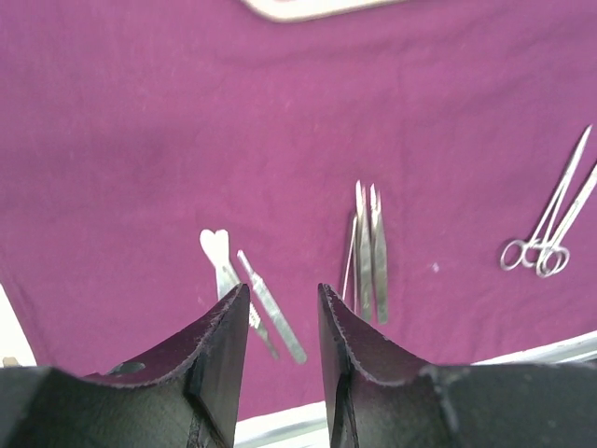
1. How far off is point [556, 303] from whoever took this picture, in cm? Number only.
37
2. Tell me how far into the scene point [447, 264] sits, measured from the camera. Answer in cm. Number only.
33
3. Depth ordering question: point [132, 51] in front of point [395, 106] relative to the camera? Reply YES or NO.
YES
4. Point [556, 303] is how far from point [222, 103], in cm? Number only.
38
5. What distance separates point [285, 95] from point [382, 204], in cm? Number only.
11
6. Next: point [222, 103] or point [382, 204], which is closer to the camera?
point [222, 103]
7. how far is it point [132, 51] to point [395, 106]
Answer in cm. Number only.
18
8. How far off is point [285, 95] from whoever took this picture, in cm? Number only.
25
